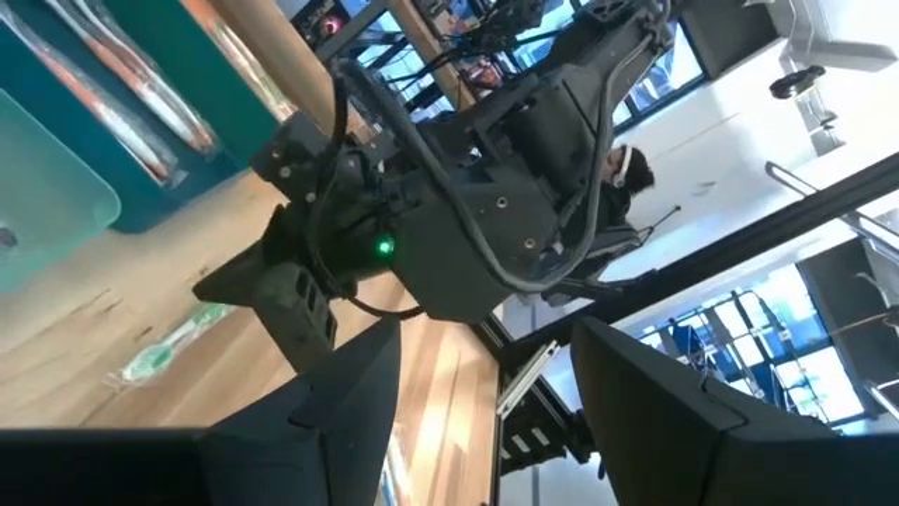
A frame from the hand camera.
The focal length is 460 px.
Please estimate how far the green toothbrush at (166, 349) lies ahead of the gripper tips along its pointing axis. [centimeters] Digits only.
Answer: 18
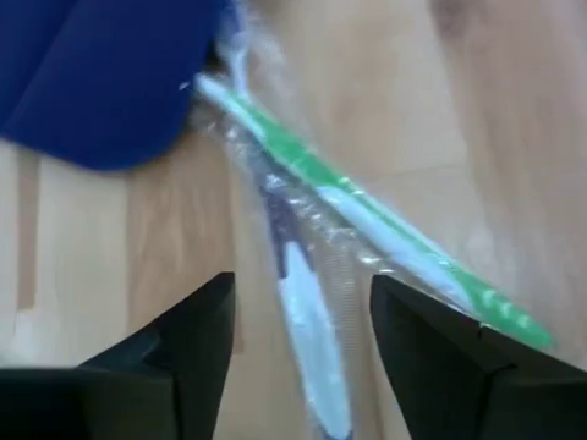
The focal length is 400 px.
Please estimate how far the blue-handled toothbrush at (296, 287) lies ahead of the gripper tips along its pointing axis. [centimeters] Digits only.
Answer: 3
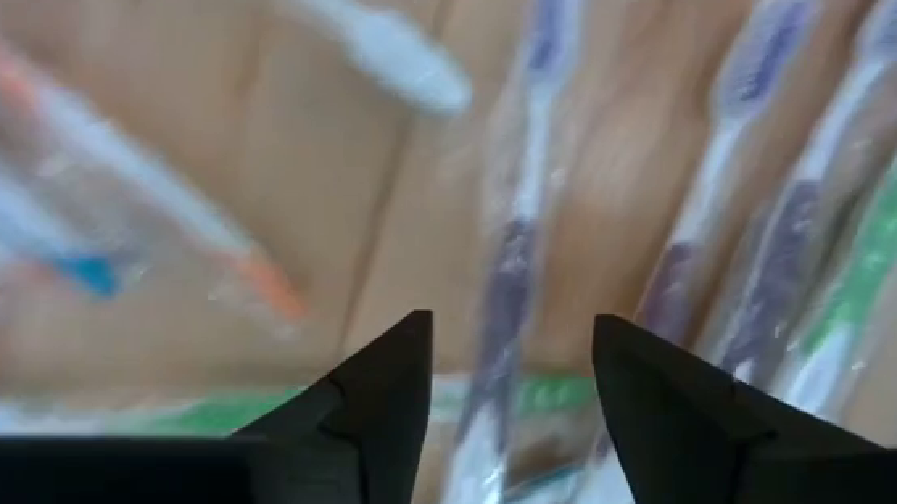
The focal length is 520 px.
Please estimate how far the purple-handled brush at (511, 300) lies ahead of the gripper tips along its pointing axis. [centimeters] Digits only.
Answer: 3
